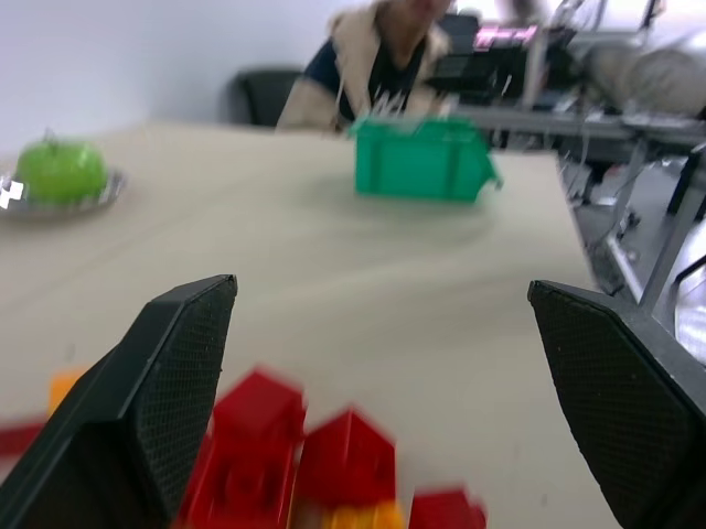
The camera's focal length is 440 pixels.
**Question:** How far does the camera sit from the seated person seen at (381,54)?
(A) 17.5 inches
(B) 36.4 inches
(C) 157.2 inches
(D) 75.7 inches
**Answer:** B

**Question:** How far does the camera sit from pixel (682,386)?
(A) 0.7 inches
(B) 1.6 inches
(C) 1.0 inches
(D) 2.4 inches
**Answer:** D

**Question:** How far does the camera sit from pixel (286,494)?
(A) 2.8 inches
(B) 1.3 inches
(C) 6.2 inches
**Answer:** C

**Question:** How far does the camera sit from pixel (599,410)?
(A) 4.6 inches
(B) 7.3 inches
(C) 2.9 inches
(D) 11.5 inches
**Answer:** C

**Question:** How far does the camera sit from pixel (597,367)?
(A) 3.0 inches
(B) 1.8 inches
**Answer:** A

